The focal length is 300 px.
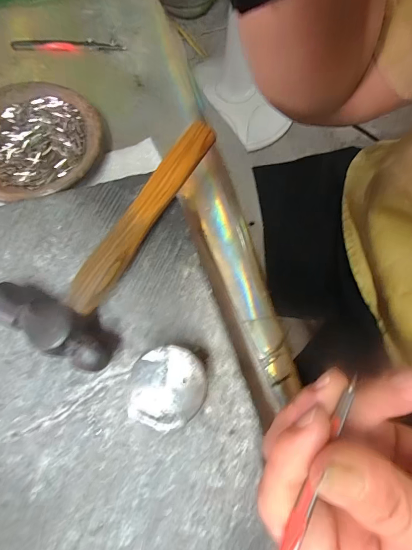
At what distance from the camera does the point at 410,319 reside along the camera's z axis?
9.61 inches

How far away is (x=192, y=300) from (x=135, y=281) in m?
0.034

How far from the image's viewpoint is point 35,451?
0.142m

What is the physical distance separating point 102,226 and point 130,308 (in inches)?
2.04

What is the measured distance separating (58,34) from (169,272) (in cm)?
29.2

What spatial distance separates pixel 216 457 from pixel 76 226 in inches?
5.64

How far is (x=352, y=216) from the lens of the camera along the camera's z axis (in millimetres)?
325

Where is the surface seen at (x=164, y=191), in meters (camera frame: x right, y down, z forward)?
(-0.024, -0.048, 0.171)

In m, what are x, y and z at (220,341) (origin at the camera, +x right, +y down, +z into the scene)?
(0.008, 0.035, 0.161)

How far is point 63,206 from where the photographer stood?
178 mm

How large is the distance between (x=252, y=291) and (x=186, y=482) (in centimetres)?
13.0

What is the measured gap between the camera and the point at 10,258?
6.61 inches

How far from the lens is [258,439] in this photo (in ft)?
0.487

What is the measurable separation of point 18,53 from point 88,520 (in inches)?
14.73

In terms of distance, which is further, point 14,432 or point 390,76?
point 390,76

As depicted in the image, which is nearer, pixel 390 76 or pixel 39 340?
pixel 39 340

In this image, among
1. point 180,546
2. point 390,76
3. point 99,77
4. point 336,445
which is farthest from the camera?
point 99,77

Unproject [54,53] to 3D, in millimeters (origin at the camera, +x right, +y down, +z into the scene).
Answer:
(-144, -210, 283)

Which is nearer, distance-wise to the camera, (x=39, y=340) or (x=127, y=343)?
(x=39, y=340)

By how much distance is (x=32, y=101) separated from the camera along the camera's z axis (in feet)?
0.845

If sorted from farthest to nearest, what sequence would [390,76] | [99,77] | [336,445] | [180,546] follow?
[99,77] → [390,76] → [180,546] → [336,445]

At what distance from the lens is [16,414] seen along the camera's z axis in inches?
5.75

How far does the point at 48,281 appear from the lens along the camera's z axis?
165 mm
